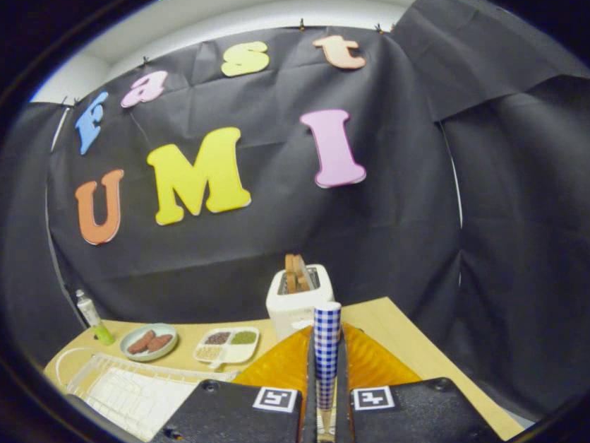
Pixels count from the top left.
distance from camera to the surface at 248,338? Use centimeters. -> Maybe 49.5 centimeters.
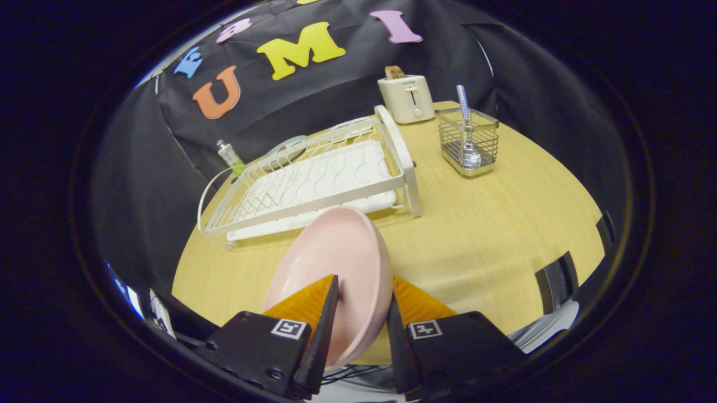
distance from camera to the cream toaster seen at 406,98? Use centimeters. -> Maybe 40.3 centimeters.
